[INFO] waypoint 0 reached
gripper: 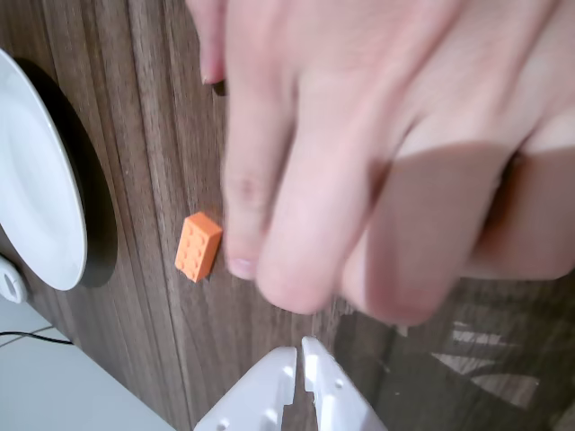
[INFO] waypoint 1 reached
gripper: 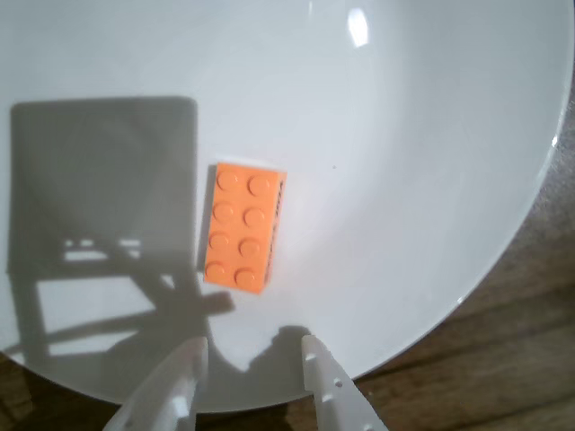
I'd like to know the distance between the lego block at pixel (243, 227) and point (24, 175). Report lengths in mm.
My estimate is 76 mm.
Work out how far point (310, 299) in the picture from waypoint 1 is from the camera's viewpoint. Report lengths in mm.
Depth: 95 mm.
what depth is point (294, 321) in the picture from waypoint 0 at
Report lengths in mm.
It's about 149 mm away.
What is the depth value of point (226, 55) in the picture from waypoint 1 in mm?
I'd say 103 mm.
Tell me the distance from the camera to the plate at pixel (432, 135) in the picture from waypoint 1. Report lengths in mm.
Maybe 91 mm.
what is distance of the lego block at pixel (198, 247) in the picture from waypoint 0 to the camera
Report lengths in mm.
It's roughly 157 mm from the lens.
